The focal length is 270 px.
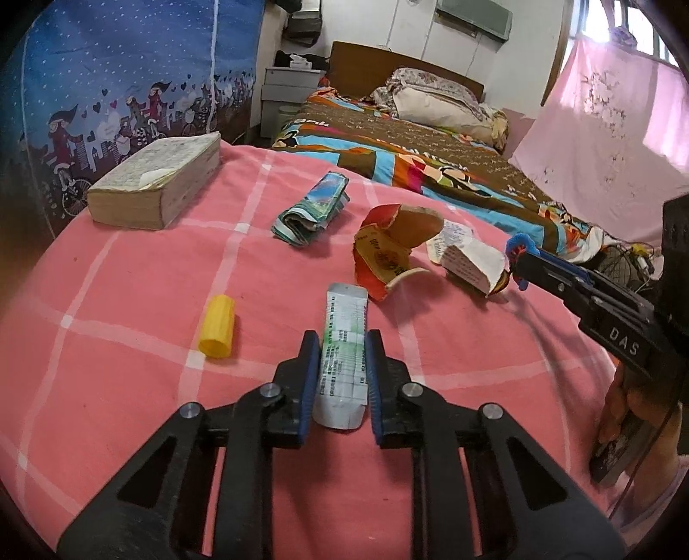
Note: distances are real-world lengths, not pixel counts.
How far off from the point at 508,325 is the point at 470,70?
2.673 m

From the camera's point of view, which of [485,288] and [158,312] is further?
[485,288]

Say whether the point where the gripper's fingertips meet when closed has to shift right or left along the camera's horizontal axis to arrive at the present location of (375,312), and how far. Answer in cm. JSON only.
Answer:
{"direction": "right", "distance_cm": 2.0}

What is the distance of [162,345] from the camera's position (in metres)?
0.103

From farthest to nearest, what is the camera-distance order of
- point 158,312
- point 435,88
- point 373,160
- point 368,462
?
point 435,88
point 373,160
point 158,312
point 368,462

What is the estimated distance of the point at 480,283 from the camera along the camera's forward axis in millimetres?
167

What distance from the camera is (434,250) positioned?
199mm

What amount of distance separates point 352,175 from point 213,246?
0.171 meters

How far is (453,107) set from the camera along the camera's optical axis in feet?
4.924

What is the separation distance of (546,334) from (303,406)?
19.5cm

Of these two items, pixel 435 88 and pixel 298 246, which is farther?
pixel 435 88

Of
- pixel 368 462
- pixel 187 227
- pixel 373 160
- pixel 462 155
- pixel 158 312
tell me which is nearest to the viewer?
pixel 368 462

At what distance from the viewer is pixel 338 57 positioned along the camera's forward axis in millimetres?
1667

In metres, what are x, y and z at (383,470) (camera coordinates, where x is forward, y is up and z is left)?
(0.089, -0.083, -0.019)

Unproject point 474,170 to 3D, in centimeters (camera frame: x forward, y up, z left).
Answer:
(92.2, 42.3, -54.8)

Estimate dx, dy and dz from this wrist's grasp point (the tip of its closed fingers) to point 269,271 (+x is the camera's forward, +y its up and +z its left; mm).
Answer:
(22, 37, 41)

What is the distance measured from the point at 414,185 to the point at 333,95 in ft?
5.169

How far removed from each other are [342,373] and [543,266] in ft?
0.463

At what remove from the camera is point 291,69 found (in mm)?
1490

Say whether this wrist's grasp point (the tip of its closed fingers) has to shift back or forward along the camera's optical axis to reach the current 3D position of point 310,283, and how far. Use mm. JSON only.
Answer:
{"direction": "forward", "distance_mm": 22}

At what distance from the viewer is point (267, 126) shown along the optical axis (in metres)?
1.739

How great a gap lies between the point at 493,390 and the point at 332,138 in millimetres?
768

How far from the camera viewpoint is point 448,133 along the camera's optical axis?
1513 millimetres

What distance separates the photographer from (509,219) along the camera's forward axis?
554mm

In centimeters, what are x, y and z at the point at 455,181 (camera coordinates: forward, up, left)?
(60.0, 23.7, -29.5)

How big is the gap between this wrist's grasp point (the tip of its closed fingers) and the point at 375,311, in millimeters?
29

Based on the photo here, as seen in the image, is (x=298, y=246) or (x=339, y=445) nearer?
(x=339, y=445)
